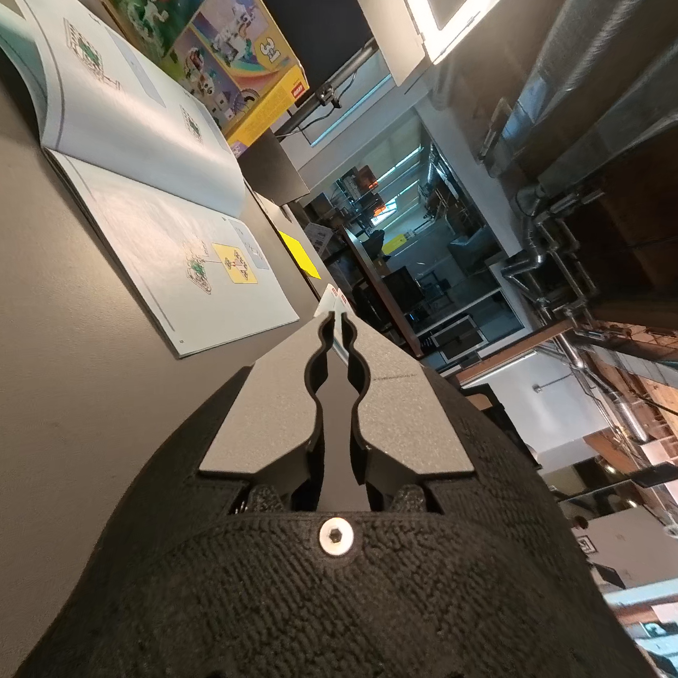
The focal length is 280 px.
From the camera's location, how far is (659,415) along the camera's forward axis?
461.2cm

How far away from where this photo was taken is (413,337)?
2.498 meters

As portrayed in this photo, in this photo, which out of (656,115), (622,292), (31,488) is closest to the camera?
(31,488)

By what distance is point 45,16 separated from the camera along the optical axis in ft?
0.480

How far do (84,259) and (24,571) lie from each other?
12.2cm

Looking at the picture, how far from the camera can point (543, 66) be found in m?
2.393

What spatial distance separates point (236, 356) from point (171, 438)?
121 mm

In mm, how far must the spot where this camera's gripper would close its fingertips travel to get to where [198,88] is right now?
351

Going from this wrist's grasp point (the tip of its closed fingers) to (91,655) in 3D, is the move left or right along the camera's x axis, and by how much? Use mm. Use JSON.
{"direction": "left", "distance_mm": 33}

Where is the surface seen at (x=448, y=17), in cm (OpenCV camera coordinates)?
(14.1, -41.5, 36.7)

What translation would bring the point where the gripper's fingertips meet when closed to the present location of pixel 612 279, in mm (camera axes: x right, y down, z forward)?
(3848, -819, 3848)

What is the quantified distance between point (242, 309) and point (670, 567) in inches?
306.82

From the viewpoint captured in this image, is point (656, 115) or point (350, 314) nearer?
point (350, 314)

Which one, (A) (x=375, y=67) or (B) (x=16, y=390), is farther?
(A) (x=375, y=67)

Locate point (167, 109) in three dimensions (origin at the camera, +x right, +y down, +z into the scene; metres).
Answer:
(-0.129, -0.173, 0.215)

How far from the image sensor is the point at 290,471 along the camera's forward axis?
6.9cm

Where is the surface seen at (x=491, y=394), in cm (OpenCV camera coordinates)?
(123.6, 45.0, 230.1)

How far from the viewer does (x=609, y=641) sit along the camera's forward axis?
0.042 metres

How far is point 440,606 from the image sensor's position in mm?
42

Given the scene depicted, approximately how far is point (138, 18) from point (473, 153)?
5.387 metres

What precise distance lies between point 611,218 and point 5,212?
4.594m

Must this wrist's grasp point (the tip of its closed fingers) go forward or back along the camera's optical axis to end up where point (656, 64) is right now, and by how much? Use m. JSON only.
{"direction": "forward", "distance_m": 1.627}

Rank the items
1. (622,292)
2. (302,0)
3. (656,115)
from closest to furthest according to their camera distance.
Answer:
(302,0), (656,115), (622,292)

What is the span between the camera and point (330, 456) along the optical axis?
222 millimetres

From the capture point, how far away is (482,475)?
0.210 feet

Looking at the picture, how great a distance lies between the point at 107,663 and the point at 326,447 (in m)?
0.192

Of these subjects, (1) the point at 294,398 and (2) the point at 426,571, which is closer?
(2) the point at 426,571
